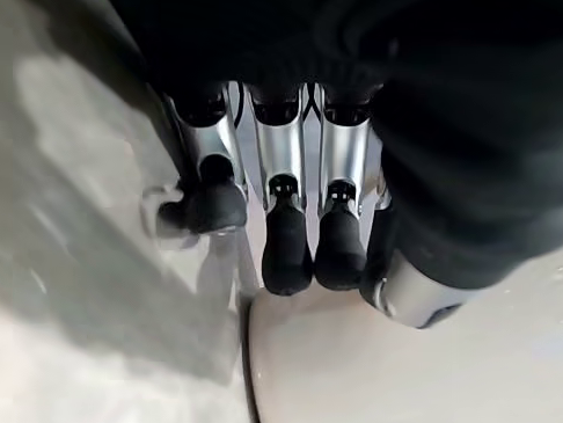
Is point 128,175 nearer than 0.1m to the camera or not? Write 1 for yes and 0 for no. 1
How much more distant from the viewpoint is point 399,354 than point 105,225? 0.047m
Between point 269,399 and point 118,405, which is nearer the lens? Point 118,405
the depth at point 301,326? 0.131m
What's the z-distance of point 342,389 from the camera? 0.123m
